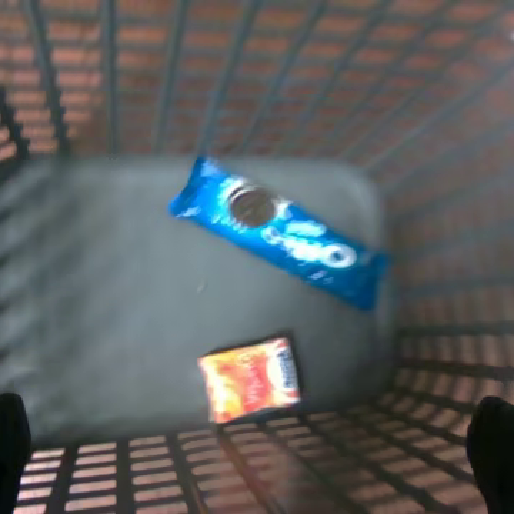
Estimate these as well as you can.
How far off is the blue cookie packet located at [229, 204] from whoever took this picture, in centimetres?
About 39.5 centimetres from the camera.
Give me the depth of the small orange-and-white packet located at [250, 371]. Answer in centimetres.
Around 36.9 centimetres.
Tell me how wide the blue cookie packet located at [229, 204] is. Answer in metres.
I'd estimate 0.056 metres.
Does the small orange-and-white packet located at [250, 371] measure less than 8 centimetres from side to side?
Yes.
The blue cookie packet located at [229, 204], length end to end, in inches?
Maybe 7.6 inches.
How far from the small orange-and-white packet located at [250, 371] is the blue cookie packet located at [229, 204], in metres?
Close to 0.139 metres.
